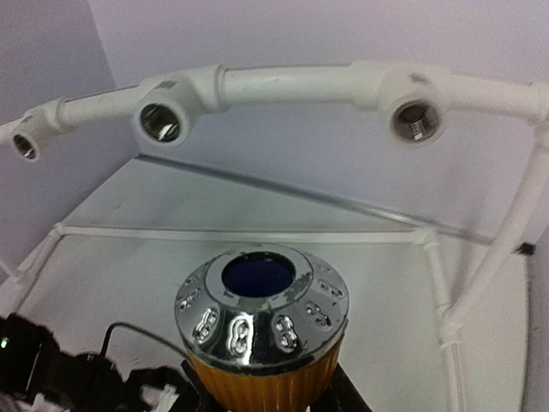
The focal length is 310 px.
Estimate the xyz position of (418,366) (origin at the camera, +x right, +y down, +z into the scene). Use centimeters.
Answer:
(22.0, 24.1, 38.5)

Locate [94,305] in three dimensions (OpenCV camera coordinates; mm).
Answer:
(-365, 202, 527)

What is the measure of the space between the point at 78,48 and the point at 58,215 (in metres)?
0.498

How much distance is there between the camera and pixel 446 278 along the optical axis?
1.604 ft

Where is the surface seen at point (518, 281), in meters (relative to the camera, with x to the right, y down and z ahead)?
(0.471, 0.143, 0.449)

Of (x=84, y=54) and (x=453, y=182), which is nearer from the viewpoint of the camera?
(x=453, y=182)

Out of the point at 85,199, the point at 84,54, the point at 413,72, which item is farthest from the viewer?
the point at 85,199

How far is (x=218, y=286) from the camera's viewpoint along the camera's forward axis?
0.066 meters

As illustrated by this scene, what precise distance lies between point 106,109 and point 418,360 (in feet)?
1.659

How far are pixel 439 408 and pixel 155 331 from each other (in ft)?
1.567

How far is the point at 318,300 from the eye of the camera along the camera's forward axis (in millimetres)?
64

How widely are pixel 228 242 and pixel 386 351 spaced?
367 millimetres

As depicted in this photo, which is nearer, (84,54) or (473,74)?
(473,74)

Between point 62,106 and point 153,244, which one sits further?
point 153,244

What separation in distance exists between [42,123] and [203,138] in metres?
0.591

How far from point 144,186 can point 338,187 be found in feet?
1.760

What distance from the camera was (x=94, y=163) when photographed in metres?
0.846

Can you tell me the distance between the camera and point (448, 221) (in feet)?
1.911

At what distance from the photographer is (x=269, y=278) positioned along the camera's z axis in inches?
2.91

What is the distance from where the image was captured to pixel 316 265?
0.234 ft

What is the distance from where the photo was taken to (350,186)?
0.660 metres

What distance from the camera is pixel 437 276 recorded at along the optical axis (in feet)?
1.555

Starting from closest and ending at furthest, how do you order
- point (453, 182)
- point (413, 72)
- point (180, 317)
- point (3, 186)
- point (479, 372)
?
point (180, 317) < point (413, 72) < point (479, 372) < point (453, 182) < point (3, 186)
